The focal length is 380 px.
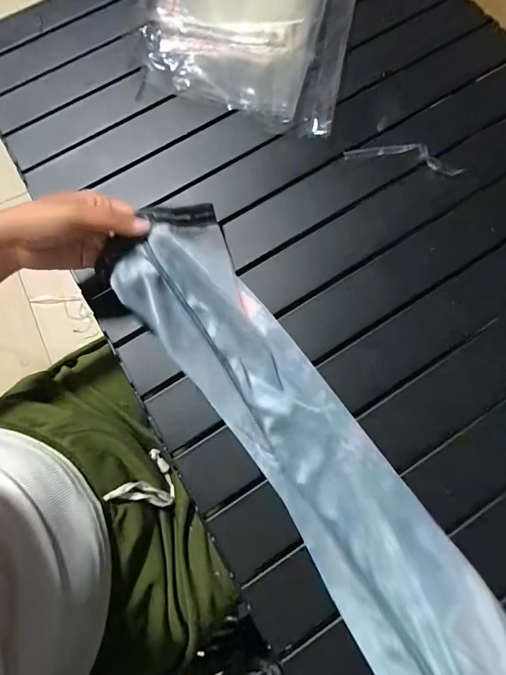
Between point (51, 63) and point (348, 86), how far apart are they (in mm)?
364

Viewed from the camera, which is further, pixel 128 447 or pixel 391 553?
pixel 128 447

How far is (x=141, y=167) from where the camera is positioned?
0.411 m

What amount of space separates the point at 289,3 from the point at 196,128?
190 millimetres

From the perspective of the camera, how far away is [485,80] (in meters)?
0.414

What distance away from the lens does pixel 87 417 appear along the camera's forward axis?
412mm

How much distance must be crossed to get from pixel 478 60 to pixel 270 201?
0.978 ft

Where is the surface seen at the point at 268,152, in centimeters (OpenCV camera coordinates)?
(1.7, -21.1, 41.4)

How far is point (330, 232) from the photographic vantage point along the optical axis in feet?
1.293

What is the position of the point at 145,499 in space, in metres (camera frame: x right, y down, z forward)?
(-0.108, 0.159, 0.394)

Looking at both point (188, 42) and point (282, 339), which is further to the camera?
point (188, 42)

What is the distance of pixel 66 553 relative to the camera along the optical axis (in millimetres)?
313

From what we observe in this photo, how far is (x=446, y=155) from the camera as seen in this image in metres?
0.408

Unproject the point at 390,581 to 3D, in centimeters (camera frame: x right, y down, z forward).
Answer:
(10.0, 17.7, 30.1)

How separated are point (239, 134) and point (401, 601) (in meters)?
0.451

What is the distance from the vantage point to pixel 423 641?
0.282 metres

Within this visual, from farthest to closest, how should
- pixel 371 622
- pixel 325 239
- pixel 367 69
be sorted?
pixel 367 69 → pixel 325 239 → pixel 371 622

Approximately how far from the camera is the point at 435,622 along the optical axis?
29.3 cm

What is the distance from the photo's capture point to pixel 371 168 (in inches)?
16.10

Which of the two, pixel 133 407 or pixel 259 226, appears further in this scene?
pixel 133 407

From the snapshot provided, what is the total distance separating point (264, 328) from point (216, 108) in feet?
0.875

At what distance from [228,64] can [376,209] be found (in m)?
0.250

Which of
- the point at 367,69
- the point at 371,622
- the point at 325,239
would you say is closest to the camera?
the point at 371,622
